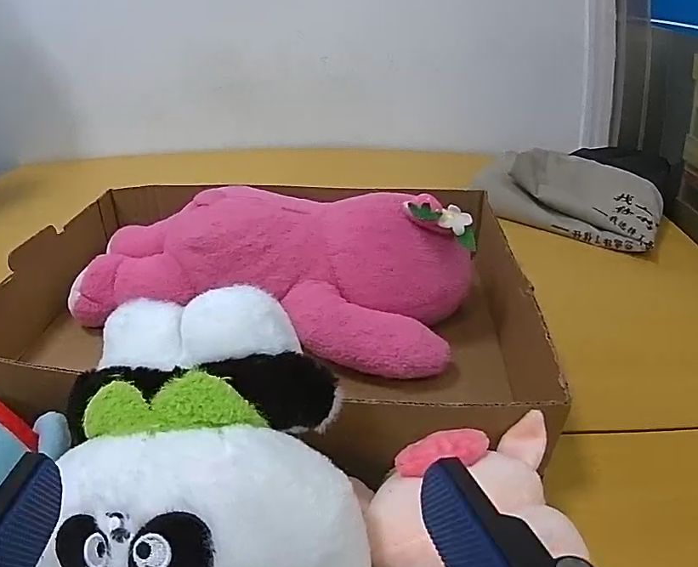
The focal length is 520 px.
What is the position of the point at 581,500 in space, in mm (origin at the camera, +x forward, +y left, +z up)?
(322, -171, -145)

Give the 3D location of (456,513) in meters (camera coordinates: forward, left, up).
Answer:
(0.100, -0.024, -0.046)

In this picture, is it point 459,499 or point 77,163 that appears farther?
point 77,163

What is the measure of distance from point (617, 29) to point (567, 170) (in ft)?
1.529

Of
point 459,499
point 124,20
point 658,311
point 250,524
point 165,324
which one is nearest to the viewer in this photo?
point 459,499

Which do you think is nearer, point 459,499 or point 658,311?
point 459,499

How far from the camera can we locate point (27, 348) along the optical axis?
435mm

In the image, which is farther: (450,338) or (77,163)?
(77,163)

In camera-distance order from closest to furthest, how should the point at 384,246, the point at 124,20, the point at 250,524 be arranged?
the point at 250,524 < the point at 384,246 < the point at 124,20

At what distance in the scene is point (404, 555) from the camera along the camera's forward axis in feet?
0.649

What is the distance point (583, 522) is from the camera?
30.5 cm

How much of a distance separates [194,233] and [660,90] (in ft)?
3.416

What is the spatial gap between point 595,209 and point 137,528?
749 millimetres

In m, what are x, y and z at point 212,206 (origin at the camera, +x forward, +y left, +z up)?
(0.455, 0.120, 0.070)

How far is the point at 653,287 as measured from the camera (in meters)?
0.609

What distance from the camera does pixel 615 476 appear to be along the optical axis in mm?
341

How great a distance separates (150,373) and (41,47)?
1.132 m

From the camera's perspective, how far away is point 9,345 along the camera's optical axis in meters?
0.408

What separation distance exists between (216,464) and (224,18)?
40.51 inches

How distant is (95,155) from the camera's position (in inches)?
43.86

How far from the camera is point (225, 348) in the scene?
0.775 feet

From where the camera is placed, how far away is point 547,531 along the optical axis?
187mm

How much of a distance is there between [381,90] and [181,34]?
43.9 cm
